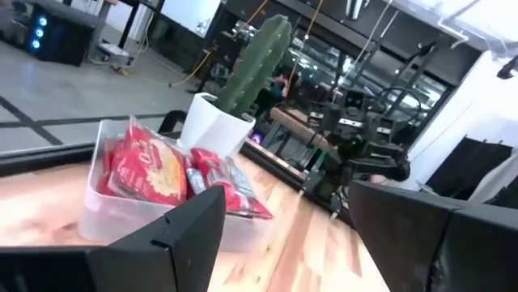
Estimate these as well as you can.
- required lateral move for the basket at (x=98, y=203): left
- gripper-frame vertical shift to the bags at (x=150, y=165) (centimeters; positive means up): -8.0
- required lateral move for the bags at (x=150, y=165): left
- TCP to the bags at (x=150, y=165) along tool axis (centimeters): 20.9
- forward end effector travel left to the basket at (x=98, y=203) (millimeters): 129
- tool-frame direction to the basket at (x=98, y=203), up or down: down
